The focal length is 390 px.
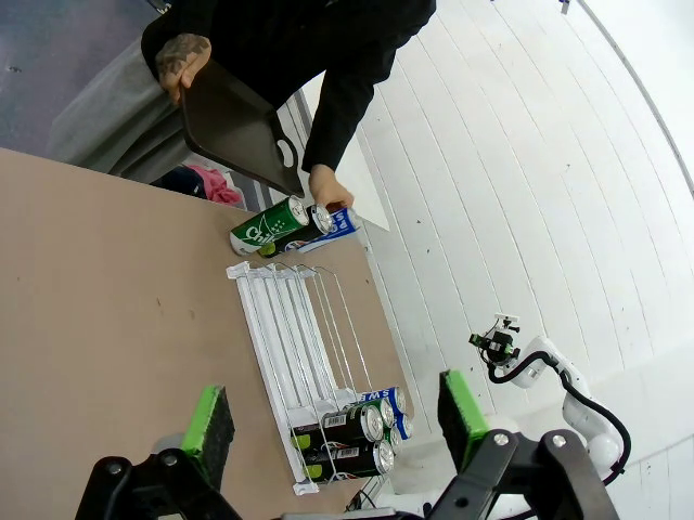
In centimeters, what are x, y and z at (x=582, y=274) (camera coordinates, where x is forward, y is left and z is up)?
(180.7, -124.0, -5.1)

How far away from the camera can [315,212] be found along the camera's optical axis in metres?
0.640

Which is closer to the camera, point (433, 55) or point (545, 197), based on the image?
point (545, 197)

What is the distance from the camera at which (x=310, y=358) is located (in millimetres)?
718

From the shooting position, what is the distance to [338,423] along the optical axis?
538 mm

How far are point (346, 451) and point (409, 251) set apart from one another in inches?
66.87

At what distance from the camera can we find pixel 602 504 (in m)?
0.063

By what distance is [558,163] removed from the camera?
1.895 m

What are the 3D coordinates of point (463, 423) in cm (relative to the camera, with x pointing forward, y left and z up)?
(10.1, -3.3, -4.4)

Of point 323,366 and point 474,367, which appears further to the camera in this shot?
point 474,367

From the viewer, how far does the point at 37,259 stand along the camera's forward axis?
308mm

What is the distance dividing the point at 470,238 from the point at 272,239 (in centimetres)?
164.0

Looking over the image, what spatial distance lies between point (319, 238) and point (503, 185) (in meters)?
1.639

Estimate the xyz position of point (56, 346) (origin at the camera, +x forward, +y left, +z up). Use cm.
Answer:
(30.2, 27.9, -7.8)

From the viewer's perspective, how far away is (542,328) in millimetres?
1868

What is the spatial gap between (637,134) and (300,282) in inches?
84.29

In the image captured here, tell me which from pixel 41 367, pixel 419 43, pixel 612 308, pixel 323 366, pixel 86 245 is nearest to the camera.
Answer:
pixel 41 367

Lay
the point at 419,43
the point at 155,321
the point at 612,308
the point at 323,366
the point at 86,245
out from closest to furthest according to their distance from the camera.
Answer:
the point at 86,245, the point at 155,321, the point at 323,366, the point at 612,308, the point at 419,43

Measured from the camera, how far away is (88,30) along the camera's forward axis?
1.397 m

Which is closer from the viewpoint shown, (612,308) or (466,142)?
(612,308)

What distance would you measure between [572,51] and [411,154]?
125.3 cm

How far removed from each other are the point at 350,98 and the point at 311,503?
78.5cm

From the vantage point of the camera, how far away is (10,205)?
288 mm
